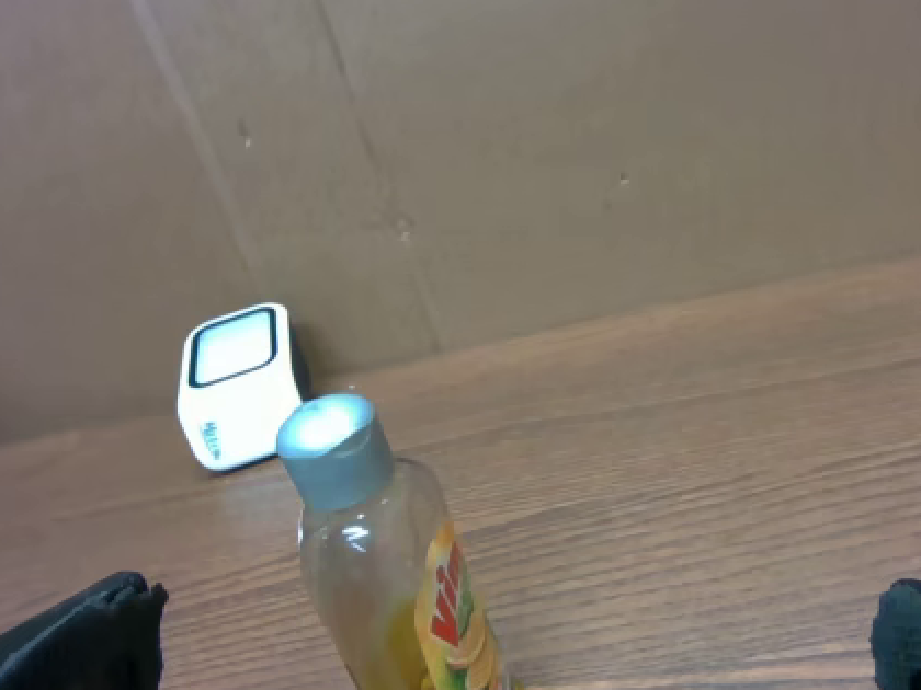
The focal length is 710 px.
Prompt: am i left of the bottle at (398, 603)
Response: no

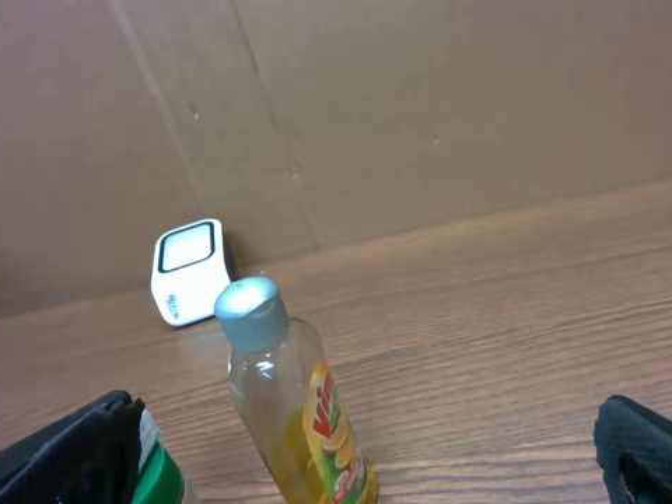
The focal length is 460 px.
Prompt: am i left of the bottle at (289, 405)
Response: no

